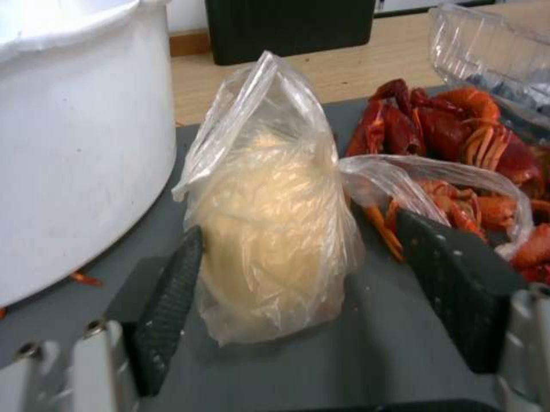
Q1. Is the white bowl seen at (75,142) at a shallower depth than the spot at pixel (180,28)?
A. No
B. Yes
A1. B

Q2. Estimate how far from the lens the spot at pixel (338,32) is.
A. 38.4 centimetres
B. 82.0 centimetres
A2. A

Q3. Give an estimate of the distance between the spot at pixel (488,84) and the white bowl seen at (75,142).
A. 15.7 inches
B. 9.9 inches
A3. B

